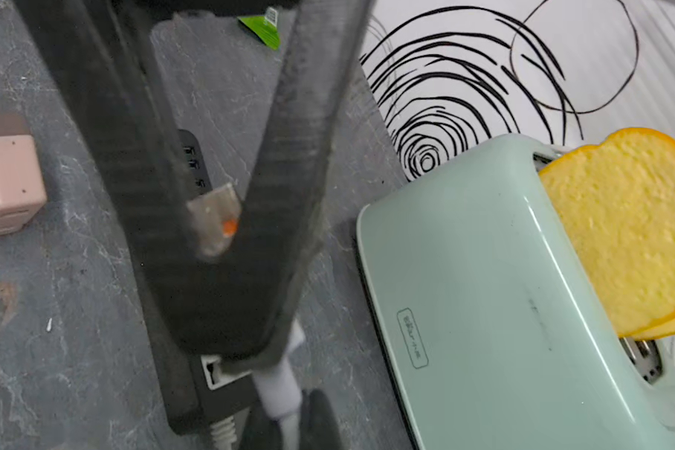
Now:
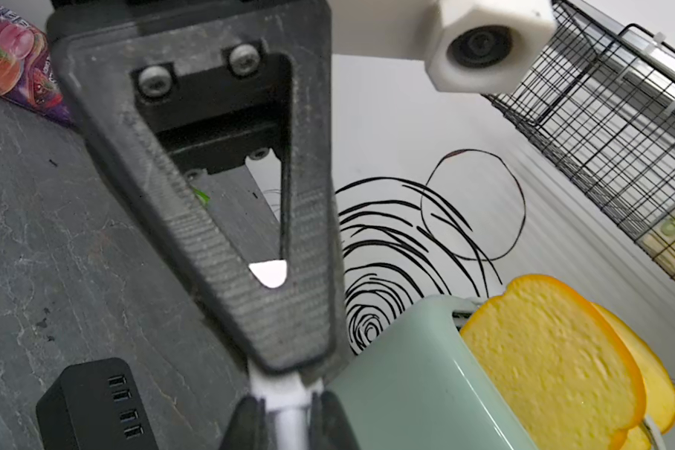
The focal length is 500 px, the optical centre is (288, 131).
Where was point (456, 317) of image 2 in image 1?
[536, 159]
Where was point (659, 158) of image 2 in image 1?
out of view
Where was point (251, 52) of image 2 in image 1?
moved
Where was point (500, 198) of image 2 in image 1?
[609, 49]
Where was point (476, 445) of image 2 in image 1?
[531, 279]
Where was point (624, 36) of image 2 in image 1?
out of view
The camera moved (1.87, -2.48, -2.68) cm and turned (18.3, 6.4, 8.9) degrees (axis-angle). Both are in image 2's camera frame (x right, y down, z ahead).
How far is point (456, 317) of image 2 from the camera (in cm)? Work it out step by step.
In image 1: (536, 159)
Lens distortion: small, but non-square pixels can throw off triangulation
Depth by eye: about 40.2 cm
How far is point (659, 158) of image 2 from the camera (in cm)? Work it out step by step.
In image 1: out of view, so can't triangulate
Depth by eye: about 43.7 cm
